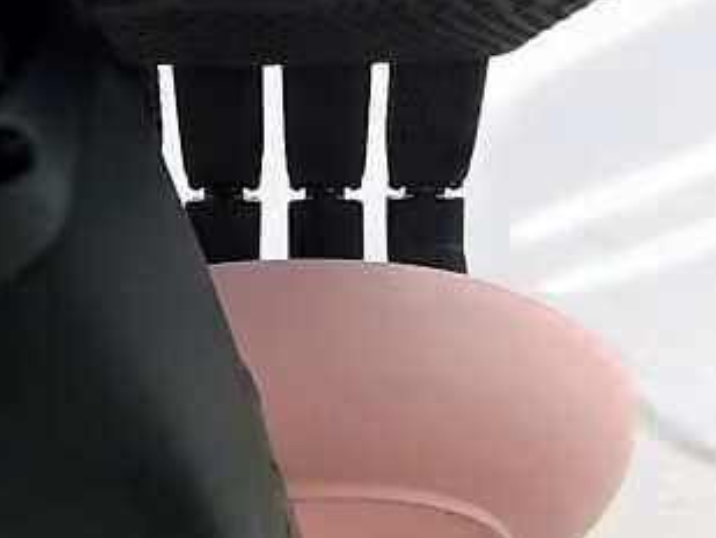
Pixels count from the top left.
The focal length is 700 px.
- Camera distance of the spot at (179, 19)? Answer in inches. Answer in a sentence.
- The camera is separated from the spot at (179, 19) by 2.8 inches.
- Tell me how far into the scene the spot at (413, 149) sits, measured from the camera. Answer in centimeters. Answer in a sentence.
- Seen from the camera, the spot at (413, 149) lies at a depth of 15.4 centimeters.
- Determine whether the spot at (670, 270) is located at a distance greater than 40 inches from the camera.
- nope
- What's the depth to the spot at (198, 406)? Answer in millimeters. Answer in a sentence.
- The range from the camera to the spot at (198, 406) is 62 millimeters.
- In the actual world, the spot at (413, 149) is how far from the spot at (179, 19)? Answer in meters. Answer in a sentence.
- The actual distance between the spot at (413, 149) and the spot at (179, 19) is close to 0.089 meters.
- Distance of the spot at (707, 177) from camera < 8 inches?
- nope
